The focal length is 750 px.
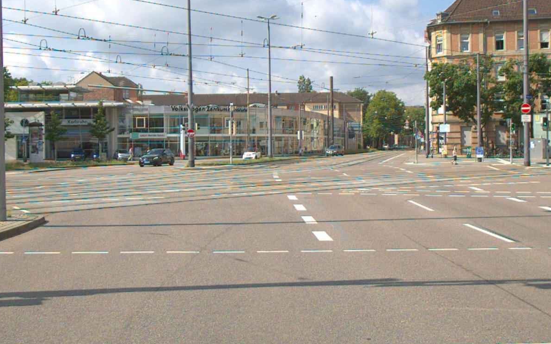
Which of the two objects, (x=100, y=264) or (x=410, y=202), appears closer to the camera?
(x=100, y=264)

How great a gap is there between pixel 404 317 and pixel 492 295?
1.59m

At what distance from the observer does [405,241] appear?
13194mm

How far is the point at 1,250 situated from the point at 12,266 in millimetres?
1558

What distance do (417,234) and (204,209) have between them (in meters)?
6.63

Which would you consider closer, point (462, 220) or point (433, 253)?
point (433, 253)

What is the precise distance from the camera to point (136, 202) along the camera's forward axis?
2109 centimetres

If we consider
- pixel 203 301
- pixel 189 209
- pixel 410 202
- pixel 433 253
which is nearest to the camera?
pixel 203 301

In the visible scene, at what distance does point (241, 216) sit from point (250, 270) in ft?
25.2

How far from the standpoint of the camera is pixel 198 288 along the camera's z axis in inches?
333

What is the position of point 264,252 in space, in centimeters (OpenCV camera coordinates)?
(-17, 119, 1161)

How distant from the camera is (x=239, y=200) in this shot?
851 inches

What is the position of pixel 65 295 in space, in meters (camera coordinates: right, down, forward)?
(-2.24, 1.26, 8.00)

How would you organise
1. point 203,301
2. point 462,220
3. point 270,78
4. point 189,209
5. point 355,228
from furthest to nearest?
point 270,78 → point 189,209 → point 462,220 → point 355,228 → point 203,301

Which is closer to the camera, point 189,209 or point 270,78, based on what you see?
point 189,209

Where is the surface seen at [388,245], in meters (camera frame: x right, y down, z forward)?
(1.87, 1.17, 12.50)

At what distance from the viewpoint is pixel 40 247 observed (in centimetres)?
1191

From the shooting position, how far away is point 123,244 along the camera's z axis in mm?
12296

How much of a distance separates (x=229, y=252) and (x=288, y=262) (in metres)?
1.27

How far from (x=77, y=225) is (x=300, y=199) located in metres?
8.37

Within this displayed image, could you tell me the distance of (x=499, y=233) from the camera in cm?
1443

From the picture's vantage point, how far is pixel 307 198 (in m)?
22.3

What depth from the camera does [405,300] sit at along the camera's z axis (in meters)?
7.86
